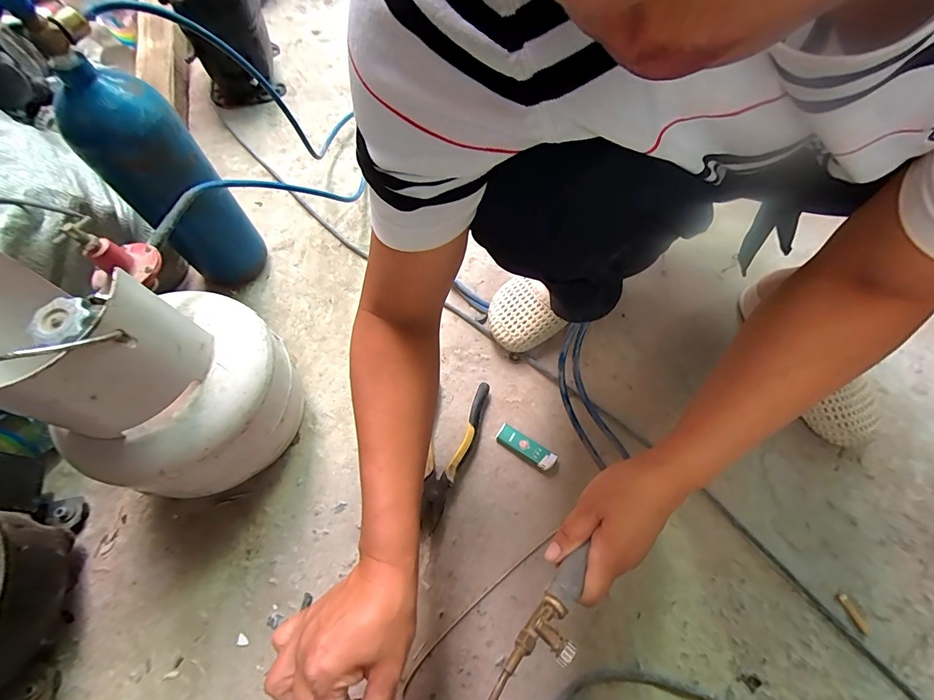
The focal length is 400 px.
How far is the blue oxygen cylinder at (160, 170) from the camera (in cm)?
51.3
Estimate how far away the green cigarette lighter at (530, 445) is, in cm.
52.3
